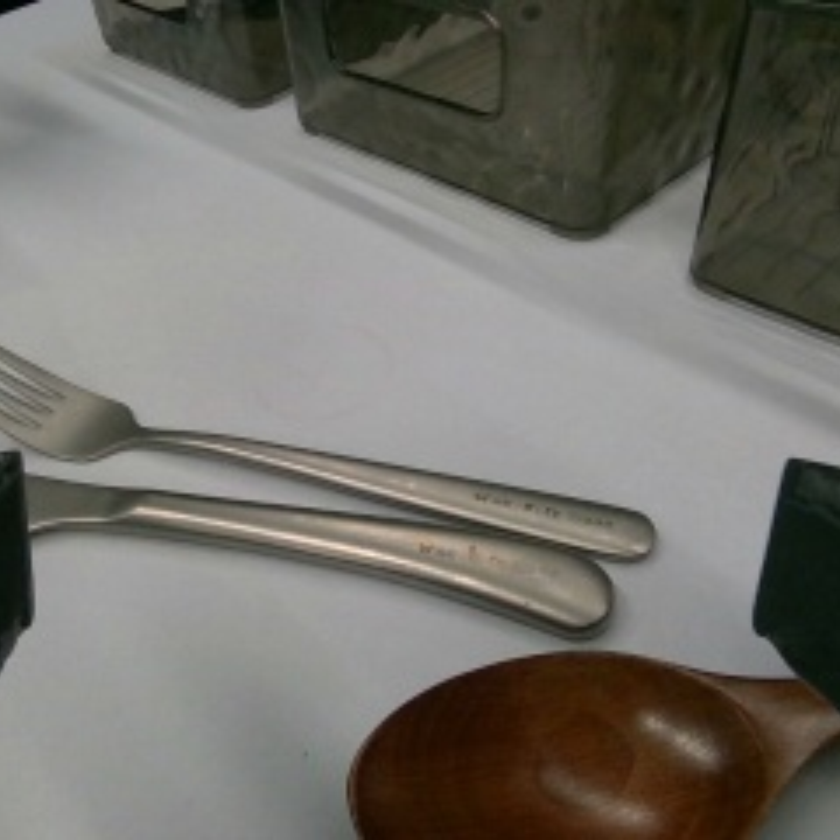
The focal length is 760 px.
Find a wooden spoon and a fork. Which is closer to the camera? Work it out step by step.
Wooden spoon: at (603, 743), depth ≈ 12.7 cm
Fork: at (274, 453), depth ≈ 19.0 cm
Depths: 12.7 < 19.0
Closer to the camera: wooden spoon
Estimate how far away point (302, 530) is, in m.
0.170
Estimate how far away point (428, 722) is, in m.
0.128
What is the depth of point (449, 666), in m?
0.147
